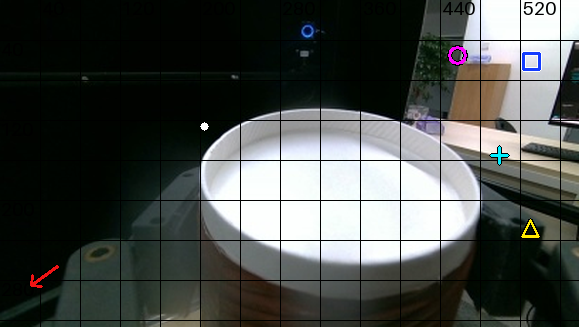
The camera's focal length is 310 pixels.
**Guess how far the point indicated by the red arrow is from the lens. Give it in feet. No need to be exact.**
4 feet

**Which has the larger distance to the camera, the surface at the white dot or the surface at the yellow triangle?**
the surface at the white dot

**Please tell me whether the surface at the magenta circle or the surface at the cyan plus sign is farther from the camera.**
the surface at the magenta circle

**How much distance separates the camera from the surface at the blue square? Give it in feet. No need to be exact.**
11 feet

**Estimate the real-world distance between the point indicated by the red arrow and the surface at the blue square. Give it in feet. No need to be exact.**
15 feet

